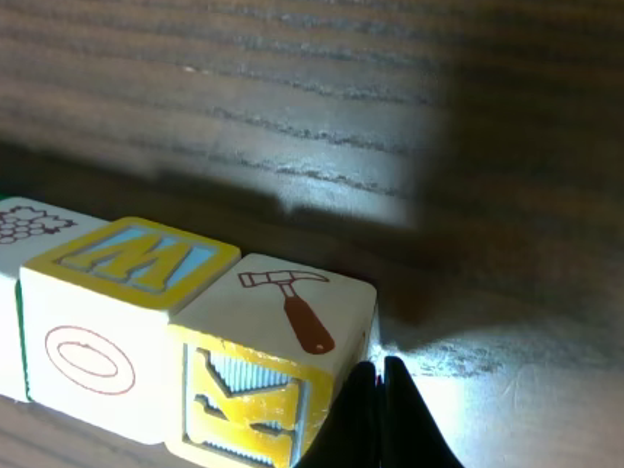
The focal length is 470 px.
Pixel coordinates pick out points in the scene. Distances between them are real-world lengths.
the point at <249, 182> / the point at <492, 461> distance:
8.4 centimeters
larger camera distance the point at <341, 385> or the point at <492, 461>:
The point at <492, 461>
3D dist the point at <341, 385> to the point at <576, 333>:
4.8 centimeters
deeper of the point at <76, 438> and the point at <249, 182>:
The point at <76, 438>
the point at <483, 407> camera depth:
10.2 centimeters
the point at <202, 356> depth value:
8.6 centimeters
